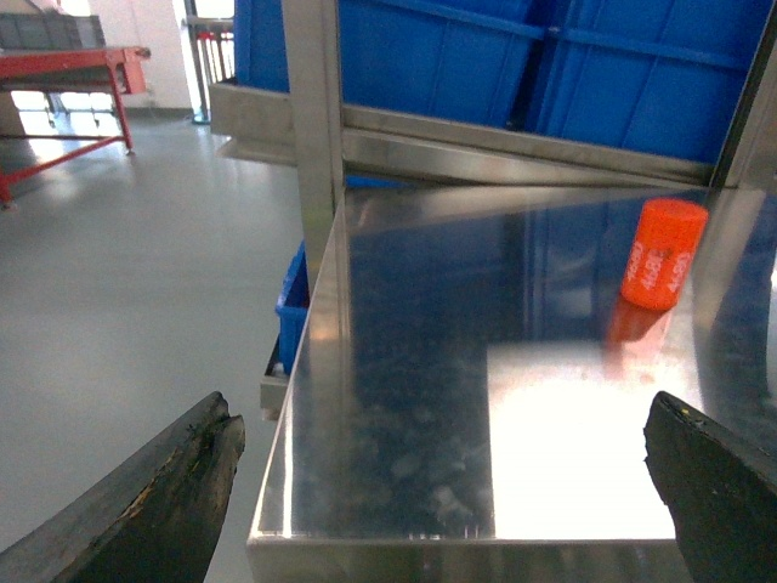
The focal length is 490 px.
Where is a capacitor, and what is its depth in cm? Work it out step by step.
Position in the image: (664, 254)
Edge pixels: (633, 243), (690, 262)
Size in pixels = √((690 - 633)² + (262 - 243)²) = 60 px
Real size ≈ 4.6 cm
Depth = focal length · real size / size in pixels = 490 · 4.6 / 60 = 37.6 cm
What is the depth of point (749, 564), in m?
0.074
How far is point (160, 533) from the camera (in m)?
0.073
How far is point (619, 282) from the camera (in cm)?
45.7
